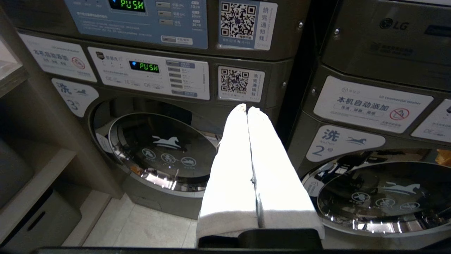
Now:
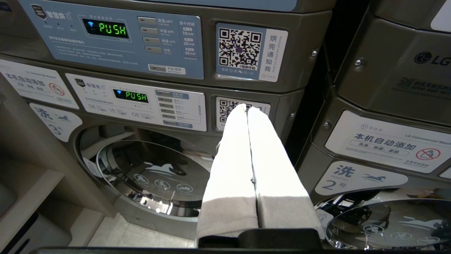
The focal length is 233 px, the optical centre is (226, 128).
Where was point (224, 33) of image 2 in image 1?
[225, 6]
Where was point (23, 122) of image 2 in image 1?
[44, 98]
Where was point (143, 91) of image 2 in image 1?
[155, 62]
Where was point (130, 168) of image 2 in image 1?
[139, 143]
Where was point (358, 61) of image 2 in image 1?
[337, 30]
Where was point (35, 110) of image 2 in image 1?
[56, 85]
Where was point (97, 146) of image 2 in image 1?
[110, 120]
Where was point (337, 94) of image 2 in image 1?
[322, 62]
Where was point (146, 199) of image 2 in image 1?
[151, 177]
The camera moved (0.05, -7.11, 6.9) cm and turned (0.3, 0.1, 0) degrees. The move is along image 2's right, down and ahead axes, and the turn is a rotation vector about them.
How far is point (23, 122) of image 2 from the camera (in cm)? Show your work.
In image 1: (44, 98)
Lens distortion: small
Without the rotation = (44, 98) rotated by (-0.3, -0.1, 0) degrees = (43, 99)
Disparity in y = 99 − 122 = -23 px
Pixels from centre = 99 − 128 = -29 px
Depth = (focal length × move down − pixels from centre × move ahead) / disparity = (233 × (-7.11) − (-29) × 6.9) / (-23) = (-1656.63 − (-200.1)) / (-23) = -1456.53 / (-23) = 63.3 cm
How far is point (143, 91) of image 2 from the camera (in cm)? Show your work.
In image 1: (155, 62)
Lens distortion: small
Without the rotation = (155, 62) rotated by (-0.3, -0.1, 0) degrees = (155, 63)
Disparity in y = 63 − 91 = -28 px
Pixels from centre = 63 − 128 = -65 px
Depth = (focal length × move down − pixels from centre × move ahead) / disparity = (233 × (-7.11) − (-65) × 6.9) / (-28) = (-1656.63 − (-448.5)) / (-28) = -1208.13 / (-28) = 43.1 cm
